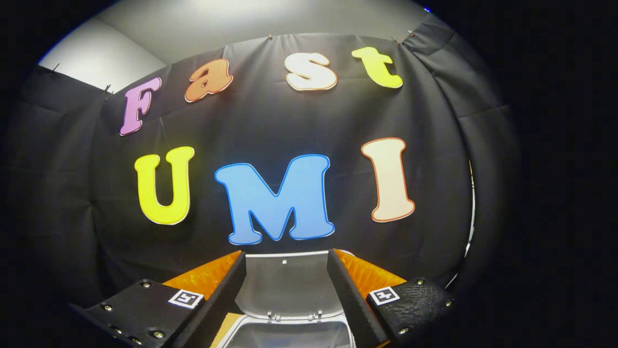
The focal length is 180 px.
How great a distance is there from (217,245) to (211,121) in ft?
1.482

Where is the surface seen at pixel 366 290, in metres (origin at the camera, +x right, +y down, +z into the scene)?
(0.035, 0.074, 0.077)

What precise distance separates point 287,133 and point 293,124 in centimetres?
3.5

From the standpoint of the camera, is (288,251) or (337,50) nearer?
(288,251)

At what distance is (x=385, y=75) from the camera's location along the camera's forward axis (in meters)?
0.541

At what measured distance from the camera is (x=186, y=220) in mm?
450

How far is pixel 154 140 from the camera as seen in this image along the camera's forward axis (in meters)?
0.461

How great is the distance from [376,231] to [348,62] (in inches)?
26.85

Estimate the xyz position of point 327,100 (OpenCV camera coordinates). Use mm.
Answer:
(64, -263, 516)

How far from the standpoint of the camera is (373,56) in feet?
1.789

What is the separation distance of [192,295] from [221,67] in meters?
0.764

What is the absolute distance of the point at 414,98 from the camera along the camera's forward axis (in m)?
0.543

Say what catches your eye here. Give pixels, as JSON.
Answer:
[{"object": "bin", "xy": [286, 339]}]

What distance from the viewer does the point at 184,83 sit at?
1.610 ft

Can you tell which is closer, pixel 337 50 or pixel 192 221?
pixel 192 221

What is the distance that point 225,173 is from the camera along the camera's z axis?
18.62 inches

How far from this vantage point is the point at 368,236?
493 mm
